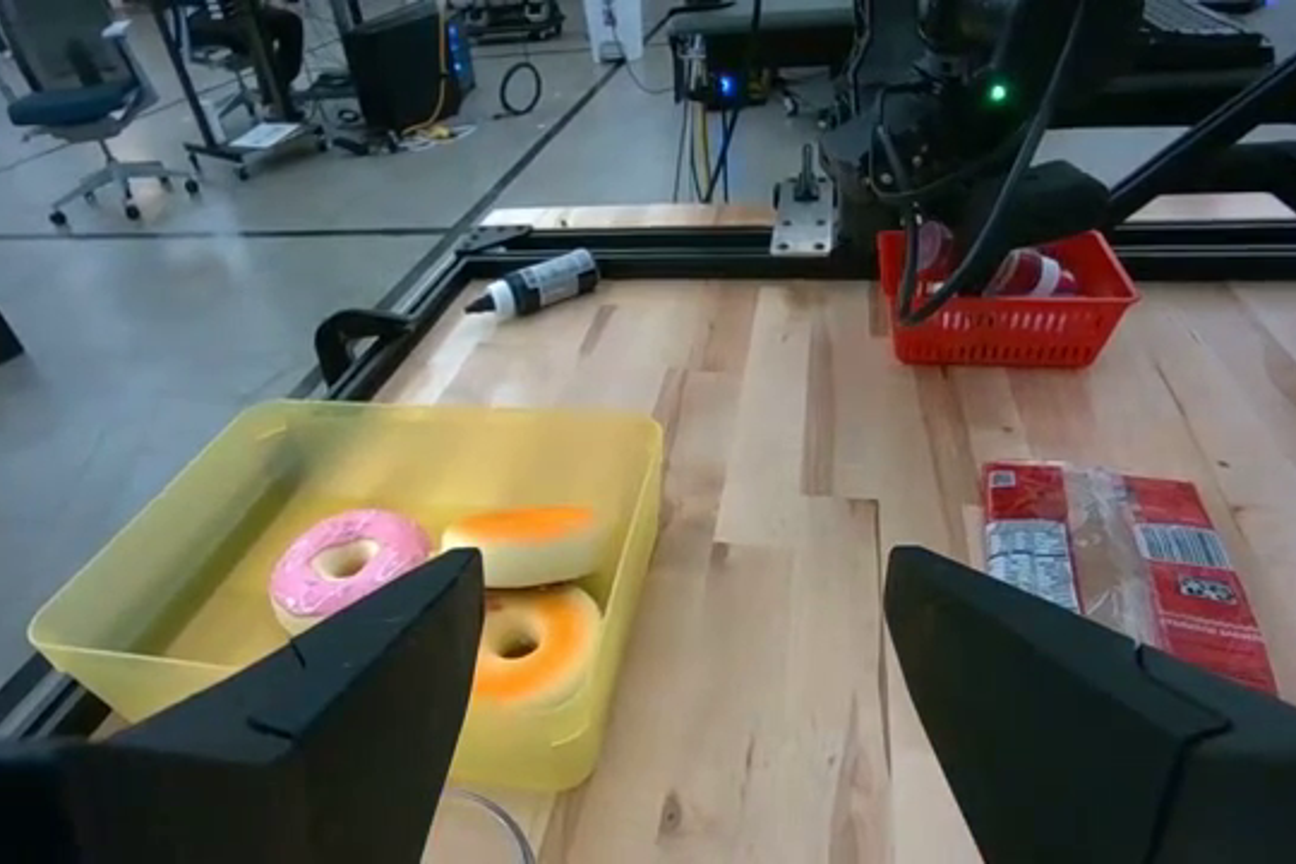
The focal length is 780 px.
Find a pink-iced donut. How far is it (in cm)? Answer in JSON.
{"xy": [363, 548], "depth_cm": 41.1}
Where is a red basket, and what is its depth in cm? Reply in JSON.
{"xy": [987, 332], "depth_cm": 50.5}
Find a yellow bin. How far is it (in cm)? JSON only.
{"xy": [157, 625], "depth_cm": 39.3}
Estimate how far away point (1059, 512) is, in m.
0.397
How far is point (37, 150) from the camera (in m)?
5.105
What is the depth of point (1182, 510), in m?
0.389
